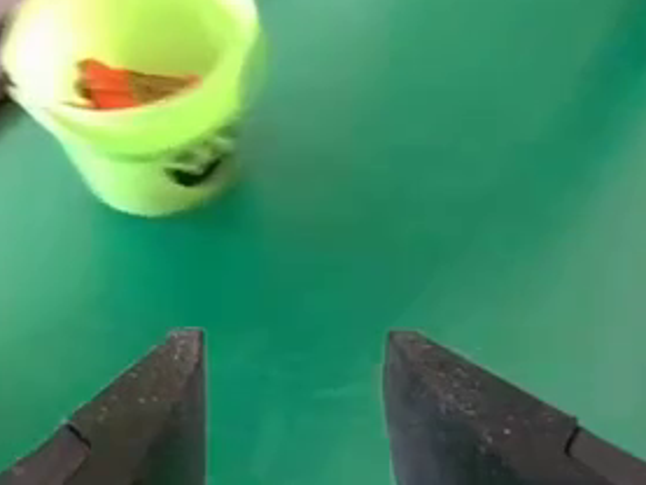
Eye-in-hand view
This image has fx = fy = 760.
From the viewpoint of this photo, the spot at (183,413) is 7.9 centimetres away.
Along the optical axis, the spot at (374,117) is offset behind the spot at (75,355) by 10.9 centimetres.
As for the spot at (525,166) and the spot at (371,12), the farther away is the spot at (371,12).
The distance from the camera to the spot at (52,183) is 51.6 centimetres.
